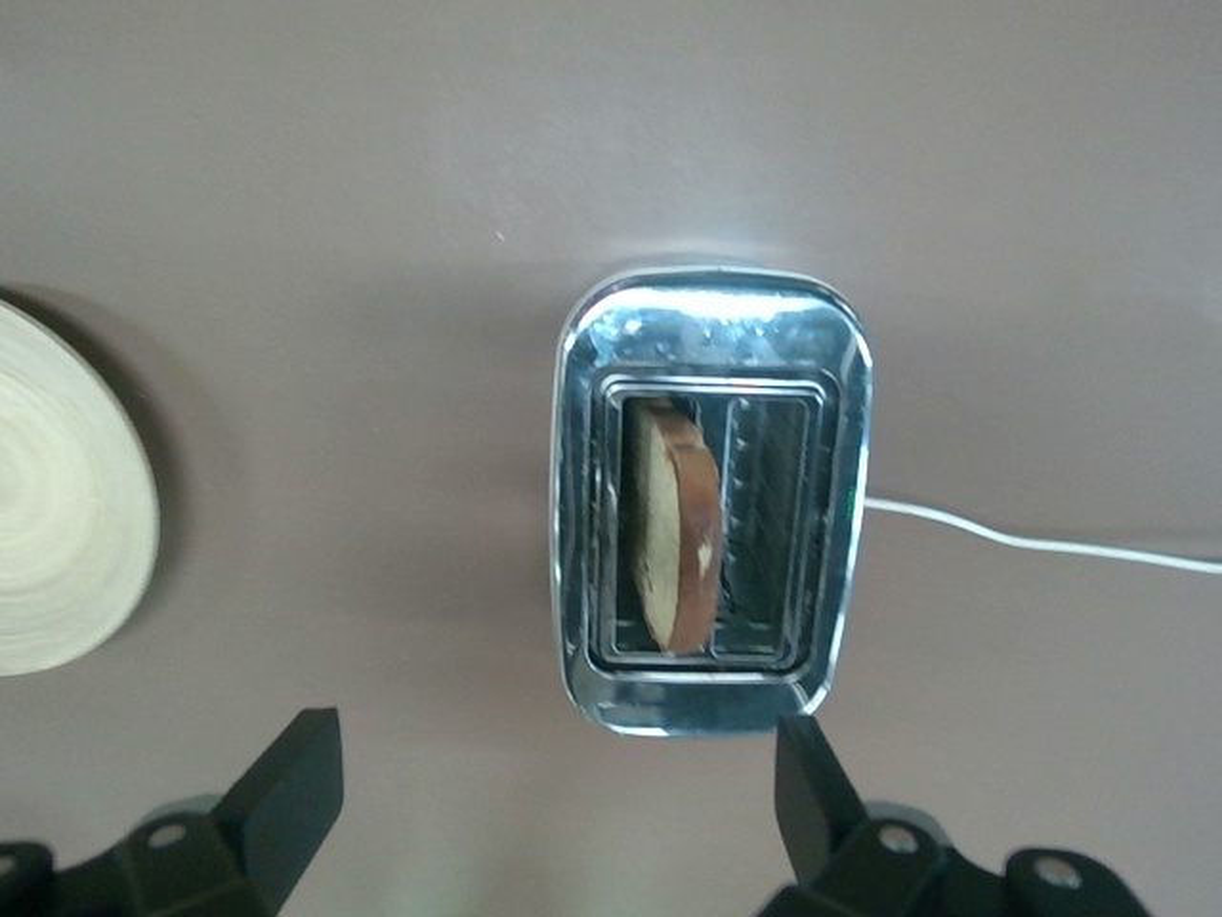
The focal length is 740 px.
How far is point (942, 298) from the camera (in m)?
0.512
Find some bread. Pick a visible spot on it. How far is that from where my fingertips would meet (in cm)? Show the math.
Where the fingertips would meet: pixel (567, 730), depth ~ 16.4 cm
Bread: pixel (676, 482), depth ~ 31.6 cm
Forward = object depth - fingertip depth = 31.6 - 16.4 = 15.2 cm
Right of the fingertips ~ 3.7 cm
Down from the fingertips ~ -5.1 cm
Distance = sqrt(forward**2 + right**2 + down**2) = sqrt(15.2**2 + 3.7**2 + (-5.1)**2) = 16.5 cm
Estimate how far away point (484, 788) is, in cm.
63.4
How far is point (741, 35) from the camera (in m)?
0.467
